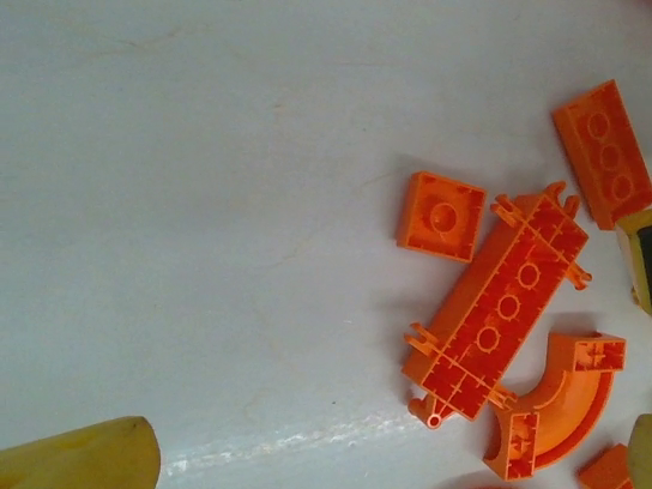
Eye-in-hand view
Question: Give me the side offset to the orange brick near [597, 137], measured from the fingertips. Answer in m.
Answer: Right 0.097 m

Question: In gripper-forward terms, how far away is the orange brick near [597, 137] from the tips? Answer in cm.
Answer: 15.6 cm

